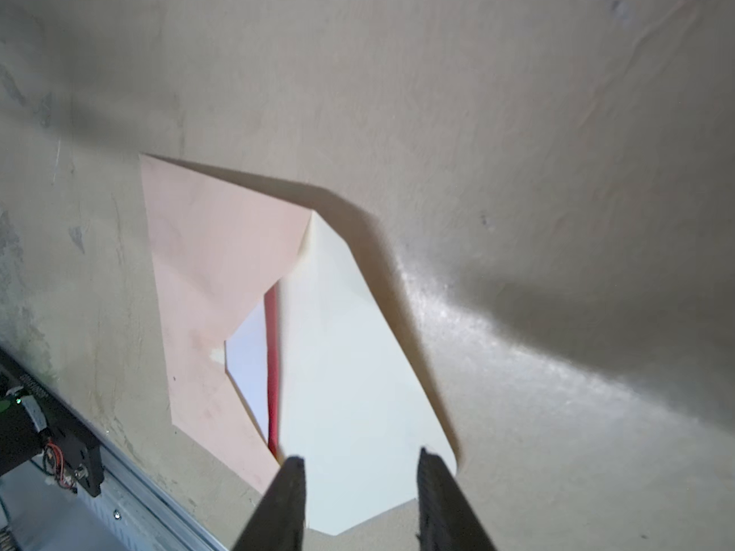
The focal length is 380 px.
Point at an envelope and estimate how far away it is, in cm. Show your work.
Location: (234, 244)
Endpoints: (169, 162), (360, 522)
Size in the image = √((360 - 169)² + (522 - 162)²) = 408 px
Real size ≈ 18.0 cm
Distance = focal length × real size / size in the image = 380 × 18.0 / 408 = 16.8 cm
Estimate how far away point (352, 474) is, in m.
0.172
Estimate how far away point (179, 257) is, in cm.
19.5
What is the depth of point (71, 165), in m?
0.223
